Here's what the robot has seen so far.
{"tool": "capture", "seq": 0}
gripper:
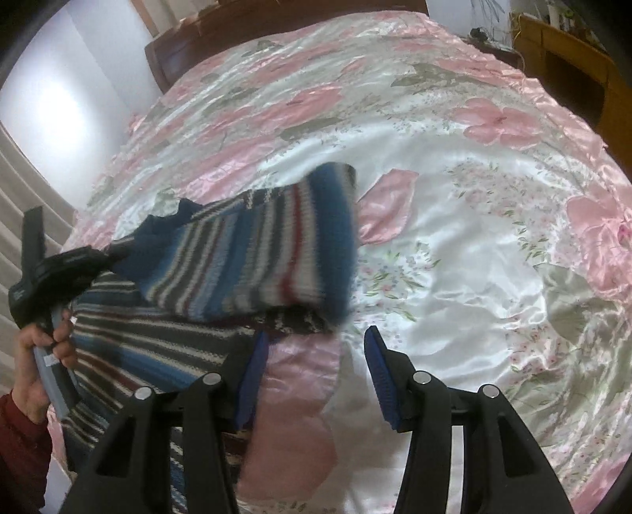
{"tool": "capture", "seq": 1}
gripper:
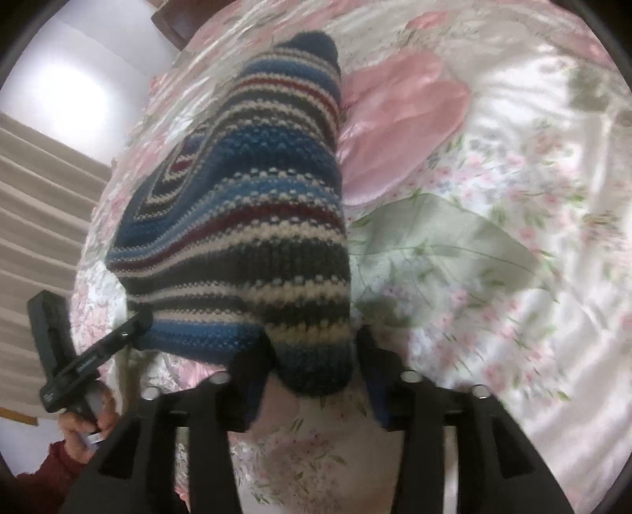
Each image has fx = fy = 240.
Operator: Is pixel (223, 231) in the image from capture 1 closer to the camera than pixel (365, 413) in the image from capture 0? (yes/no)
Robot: yes
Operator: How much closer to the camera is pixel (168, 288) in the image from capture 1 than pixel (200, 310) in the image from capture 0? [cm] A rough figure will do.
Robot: 7 cm
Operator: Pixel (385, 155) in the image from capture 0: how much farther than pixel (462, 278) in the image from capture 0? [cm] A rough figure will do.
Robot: 9 cm
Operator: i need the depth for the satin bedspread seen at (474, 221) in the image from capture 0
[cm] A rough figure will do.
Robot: 17 cm
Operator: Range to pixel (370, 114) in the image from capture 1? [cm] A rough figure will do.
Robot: 14 cm
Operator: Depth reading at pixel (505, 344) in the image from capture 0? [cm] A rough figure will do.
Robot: 12 cm
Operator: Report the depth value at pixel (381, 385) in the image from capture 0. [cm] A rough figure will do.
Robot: 9 cm
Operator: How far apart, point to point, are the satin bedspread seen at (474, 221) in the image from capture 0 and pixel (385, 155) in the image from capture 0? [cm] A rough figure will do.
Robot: 13 cm
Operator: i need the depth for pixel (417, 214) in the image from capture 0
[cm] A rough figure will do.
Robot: 19 cm
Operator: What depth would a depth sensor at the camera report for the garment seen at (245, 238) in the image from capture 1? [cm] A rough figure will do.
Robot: 9 cm
